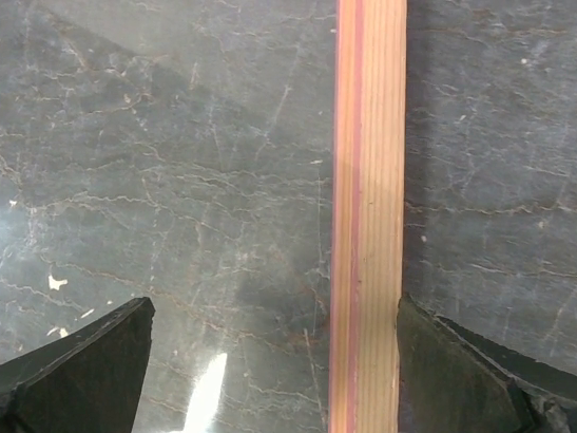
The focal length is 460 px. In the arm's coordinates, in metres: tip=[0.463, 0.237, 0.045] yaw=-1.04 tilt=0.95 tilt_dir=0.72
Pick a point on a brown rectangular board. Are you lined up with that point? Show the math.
Brown rectangular board: at (370, 36)
Spot straight below the gripper: (295, 300)
Error right in the image ~ 0.031 m
Error up in the image ~ 0.097 m
Image right, in the arm's axes = (cos(yaw), sin(yaw)) = (cos(-1.04), sin(-1.04)) = (0.506, -0.862)
Image up, in the arm's axes = (-sin(yaw), cos(yaw)) = (0.862, 0.506)
Move = error right * image right + error up * image up = 0.031 * (0.506, -0.862) + 0.097 * (0.862, 0.506) = (0.099, 0.022) m
Target = tip + move = (0.463, 0.237) + (0.099, 0.022) = (0.562, 0.259) m
Distance to move = sqrt(0.099**2 + 0.022**2) = 0.101 m
Lined up (within 0.02 m)? 0.101 >= 0.02, so no
